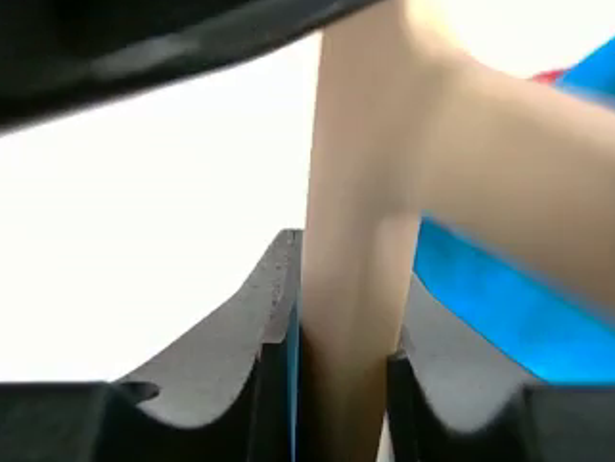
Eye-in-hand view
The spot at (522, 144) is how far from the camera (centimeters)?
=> About 7.7 cm from the camera.
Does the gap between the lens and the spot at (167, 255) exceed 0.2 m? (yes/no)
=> yes
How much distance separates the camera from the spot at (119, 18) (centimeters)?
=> The spot at (119, 18) sits about 4.9 cm away.
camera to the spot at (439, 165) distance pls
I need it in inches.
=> 3.3 in or so.
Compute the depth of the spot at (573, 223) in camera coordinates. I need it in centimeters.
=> 7.8 cm or so.
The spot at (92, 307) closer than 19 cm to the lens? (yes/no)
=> no
